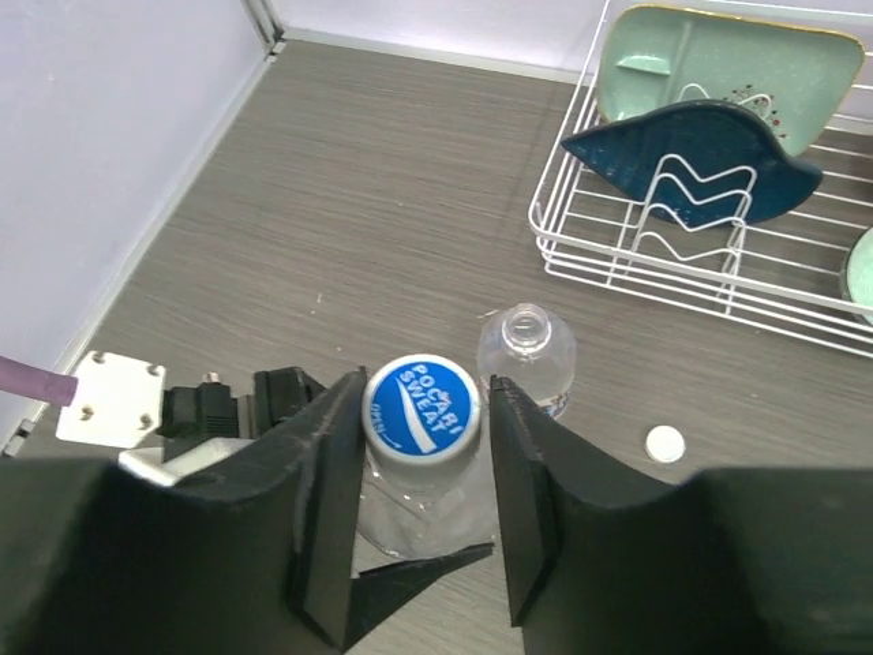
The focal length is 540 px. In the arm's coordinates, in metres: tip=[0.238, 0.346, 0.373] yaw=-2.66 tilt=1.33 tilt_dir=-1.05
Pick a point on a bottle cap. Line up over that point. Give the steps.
Bottle cap: at (423, 405)
Spot straight below the gripper: (428, 391)
Error right in the picture: about 0.003 m
Error up in the picture: about -0.011 m
Picture right, in the arm's axes = (cos(yaw), sin(yaw)) = (cos(-2.66), sin(-2.66)) = (-0.886, -0.463)
Picture up, in the arm's axes = (-sin(yaw), cos(yaw)) = (0.463, -0.886)
Move = error right * picture right + error up * picture up = 0.003 * (-0.886, -0.463) + (-0.011) * (0.463, -0.886) = (-0.008, 0.008) m
Goal = tip + move = (0.238, 0.346) + (-0.008, 0.008) = (0.230, 0.354) m
Length of the move = sqrt((-0.008)^2 + 0.008^2) = 0.011 m
Lined up to begin with (within 0.02 m)? 0.011 < 0.02, so yes
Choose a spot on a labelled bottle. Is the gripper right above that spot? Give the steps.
Labelled bottle: at (525, 344)
Spot straight below the gripper: (428, 391)
Error right in the picture: about 0.027 m
Error up in the picture: about 0.089 m
Picture right, in the arm's axes = (cos(yaw), sin(yaw)) = (cos(-2.66), sin(-2.66)) = (-0.886, -0.463)
Picture up, in the arm's axes = (-sin(yaw), cos(yaw)) = (0.463, -0.886)
Move = error right * picture right + error up * picture up = 0.027 * (-0.886, -0.463) + 0.089 * (0.463, -0.886) = (0.017, -0.091) m
Goal = tip + move = (0.238, 0.346) + (0.017, -0.091) = (0.255, 0.255) m
Length of the move = sqrt(0.017^2 + (-0.091)^2) = 0.093 m
Lined up (within 0.02 m)? 0.093 >= 0.02, so no
